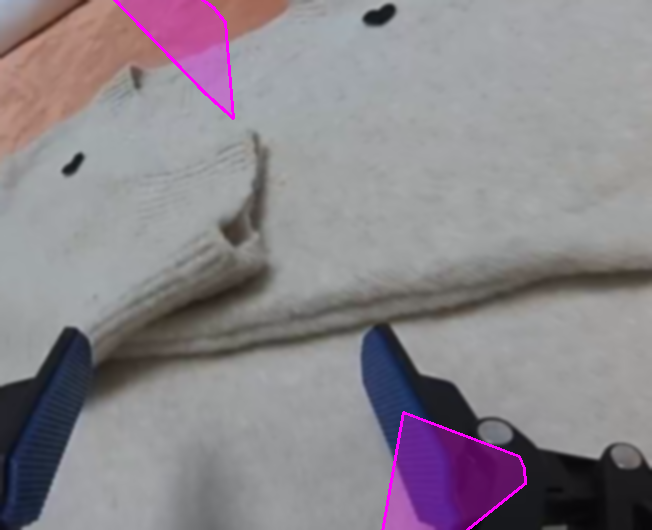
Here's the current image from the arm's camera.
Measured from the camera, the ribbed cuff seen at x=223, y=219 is 18.2 centimeters away.
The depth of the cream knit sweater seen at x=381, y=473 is 13.0 centimeters.
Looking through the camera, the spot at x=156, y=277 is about 16.9 centimeters away.
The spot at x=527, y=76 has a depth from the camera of 17.9 centimeters.
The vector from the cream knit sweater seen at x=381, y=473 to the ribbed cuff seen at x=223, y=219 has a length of 10.8 centimeters.
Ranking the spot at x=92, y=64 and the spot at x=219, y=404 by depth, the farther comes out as the spot at x=92, y=64.
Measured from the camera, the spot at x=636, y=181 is 13.9 centimeters away.
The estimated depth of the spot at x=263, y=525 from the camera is 13.2 centimeters.
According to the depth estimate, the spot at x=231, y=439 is 15.2 centimeters from the camera.
